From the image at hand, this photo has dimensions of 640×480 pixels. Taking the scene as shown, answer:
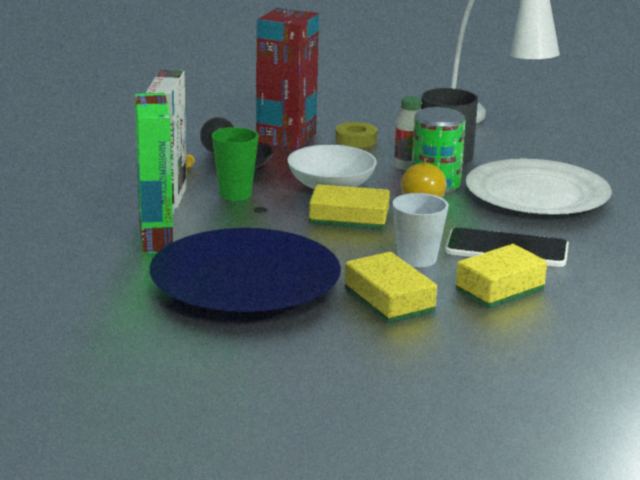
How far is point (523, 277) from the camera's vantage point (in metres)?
1.670

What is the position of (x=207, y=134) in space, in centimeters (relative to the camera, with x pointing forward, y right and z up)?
(207.2, -17.2, 16.1)

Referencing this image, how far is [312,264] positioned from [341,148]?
35.7 cm

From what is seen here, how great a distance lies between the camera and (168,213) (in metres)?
1.750

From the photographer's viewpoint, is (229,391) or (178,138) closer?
(229,391)

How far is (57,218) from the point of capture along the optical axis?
1865 mm

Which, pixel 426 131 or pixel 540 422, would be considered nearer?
pixel 540 422

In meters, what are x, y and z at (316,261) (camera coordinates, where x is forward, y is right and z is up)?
(1.731, -0.004, -0.027)

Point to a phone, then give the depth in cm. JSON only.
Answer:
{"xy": [496, 240], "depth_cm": 181.4}

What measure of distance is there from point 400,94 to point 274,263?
73.3cm

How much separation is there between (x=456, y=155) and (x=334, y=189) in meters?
0.194

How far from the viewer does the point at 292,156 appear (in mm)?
2002

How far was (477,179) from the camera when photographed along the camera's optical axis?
199.9cm

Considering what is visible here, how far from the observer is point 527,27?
2.018m

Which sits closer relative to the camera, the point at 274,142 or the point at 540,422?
the point at 540,422

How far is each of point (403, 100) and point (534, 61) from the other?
63.9 centimetres

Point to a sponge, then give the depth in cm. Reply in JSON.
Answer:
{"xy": [500, 275], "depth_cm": 164.7}

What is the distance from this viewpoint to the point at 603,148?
2.166 m

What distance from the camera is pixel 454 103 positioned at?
212.5cm
